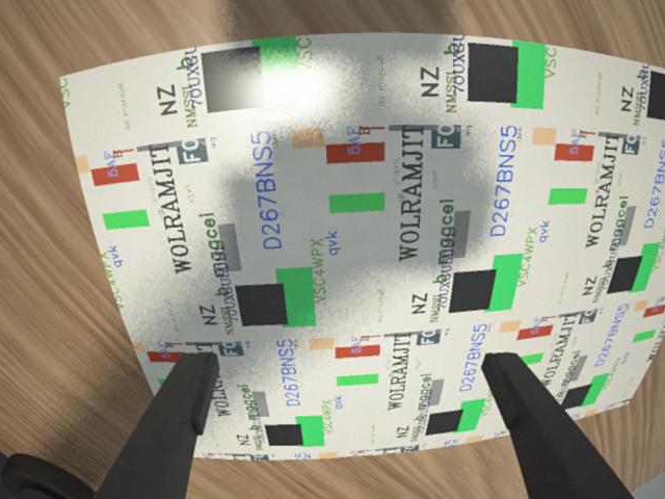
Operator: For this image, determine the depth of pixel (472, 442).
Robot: Its depth is about 21.3 cm.
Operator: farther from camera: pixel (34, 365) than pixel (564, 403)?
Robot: nope
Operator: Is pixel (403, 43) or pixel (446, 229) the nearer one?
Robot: pixel (403, 43)
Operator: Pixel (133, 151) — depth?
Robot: Around 12.6 cm.
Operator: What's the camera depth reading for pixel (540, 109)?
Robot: About 12.7 cm from the camera.
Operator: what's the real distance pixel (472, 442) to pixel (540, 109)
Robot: It comes to 18.6 cm.
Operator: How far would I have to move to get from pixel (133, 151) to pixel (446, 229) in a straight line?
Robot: That's roughly 11.7 cm.
